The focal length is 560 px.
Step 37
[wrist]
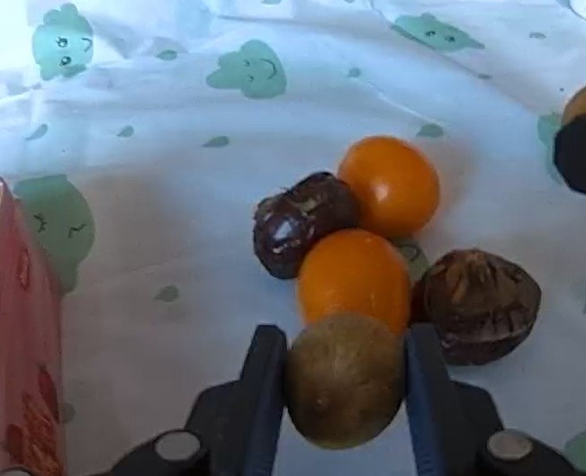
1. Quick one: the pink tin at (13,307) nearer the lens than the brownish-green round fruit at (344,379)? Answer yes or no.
no
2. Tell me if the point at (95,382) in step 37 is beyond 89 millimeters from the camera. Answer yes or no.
yes
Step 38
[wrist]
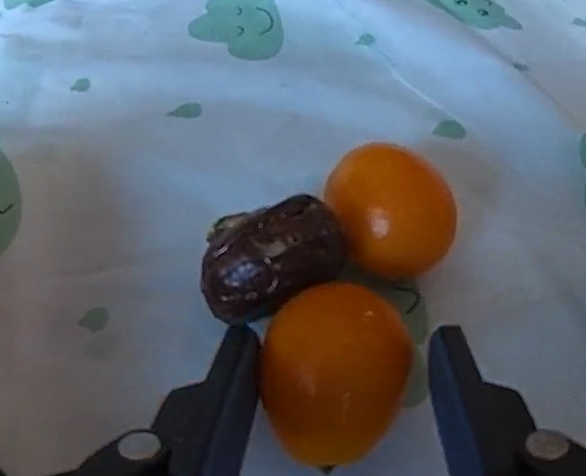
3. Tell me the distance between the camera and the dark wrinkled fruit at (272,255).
Estimated at 122 millimeters.
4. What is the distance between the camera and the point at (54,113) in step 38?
The depth is 197 millimeters.
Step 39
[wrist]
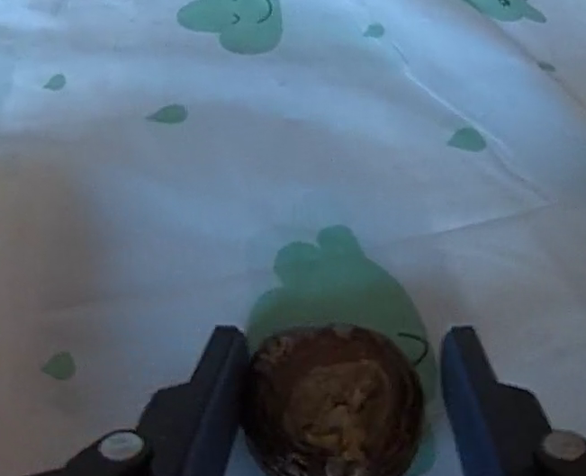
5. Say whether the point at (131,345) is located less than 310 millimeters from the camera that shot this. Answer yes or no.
yes
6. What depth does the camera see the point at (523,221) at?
Approximately 156 millimeters.
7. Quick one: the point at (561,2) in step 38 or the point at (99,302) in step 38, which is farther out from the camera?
The point at (561,2) in step 38 is further.
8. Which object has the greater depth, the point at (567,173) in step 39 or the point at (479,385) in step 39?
My answer is the point at (567,173) in step 39.
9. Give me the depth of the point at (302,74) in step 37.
It's 297 millimeters away.
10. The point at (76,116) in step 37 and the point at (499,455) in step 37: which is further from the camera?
That would be the point at (76,116) in step 37.
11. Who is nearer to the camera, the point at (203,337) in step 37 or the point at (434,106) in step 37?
The point at (203,337) in step 37 is closer to the camera.
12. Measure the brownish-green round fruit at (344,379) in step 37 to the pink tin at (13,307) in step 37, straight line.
roughly 98 millimeters
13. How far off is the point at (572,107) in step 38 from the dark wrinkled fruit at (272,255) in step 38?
They're about 165 millimeters apart.
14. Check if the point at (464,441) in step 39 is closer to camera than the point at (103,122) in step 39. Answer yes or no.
yes
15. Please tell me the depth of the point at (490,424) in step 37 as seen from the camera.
Looks like 85 millimeters.
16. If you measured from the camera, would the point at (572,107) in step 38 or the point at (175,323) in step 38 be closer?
The point at (175,323) in step 38 is nearer the lens.
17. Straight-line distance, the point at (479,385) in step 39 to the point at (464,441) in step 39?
11 millimeters or so.
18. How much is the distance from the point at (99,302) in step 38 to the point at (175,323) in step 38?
roughly 23 millimeters
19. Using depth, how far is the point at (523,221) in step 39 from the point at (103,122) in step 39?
Estimated: 138 millimeters.
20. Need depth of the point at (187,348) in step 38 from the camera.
Looks like 140 millimeters.
